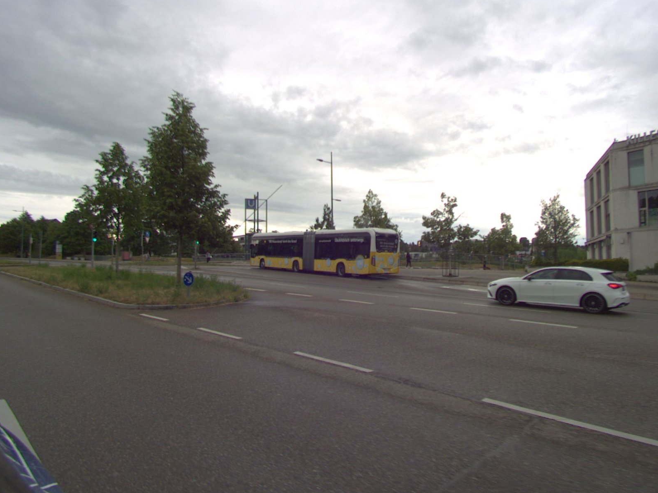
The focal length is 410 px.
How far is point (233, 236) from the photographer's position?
52.6 ft

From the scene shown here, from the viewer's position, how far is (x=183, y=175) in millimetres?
16145

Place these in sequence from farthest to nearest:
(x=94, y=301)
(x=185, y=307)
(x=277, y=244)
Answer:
(x=277, y=244) > (x=94, y=301) > (x=185, y=307)

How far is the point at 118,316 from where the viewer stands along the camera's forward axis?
10.6 m

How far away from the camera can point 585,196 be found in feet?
178

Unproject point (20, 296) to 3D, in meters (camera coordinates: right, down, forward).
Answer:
(-11.29, 1.80, 15.56)

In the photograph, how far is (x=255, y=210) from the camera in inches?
2771

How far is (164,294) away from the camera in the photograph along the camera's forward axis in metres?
14.5

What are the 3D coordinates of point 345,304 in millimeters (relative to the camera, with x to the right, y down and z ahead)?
(549, 1833, 13451)

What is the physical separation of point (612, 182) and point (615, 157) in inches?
95.1

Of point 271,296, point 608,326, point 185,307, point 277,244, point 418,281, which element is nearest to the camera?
point 608,326

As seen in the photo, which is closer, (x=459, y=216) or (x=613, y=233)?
(x=459, y=216)

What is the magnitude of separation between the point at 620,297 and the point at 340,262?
746 inches

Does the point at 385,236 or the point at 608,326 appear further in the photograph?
the point at 385,236

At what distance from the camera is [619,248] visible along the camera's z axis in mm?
39665

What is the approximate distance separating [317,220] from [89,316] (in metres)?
44.9

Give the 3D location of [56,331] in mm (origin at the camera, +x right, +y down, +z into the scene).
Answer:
(-5443, 1647, 8460)

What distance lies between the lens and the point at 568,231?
30.9m

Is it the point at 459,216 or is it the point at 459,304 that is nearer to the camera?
the point at 459,304

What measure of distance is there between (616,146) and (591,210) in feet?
42.8

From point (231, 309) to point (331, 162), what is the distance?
27171mm

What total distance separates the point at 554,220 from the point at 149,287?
28.5 metres

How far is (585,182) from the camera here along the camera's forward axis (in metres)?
53.9
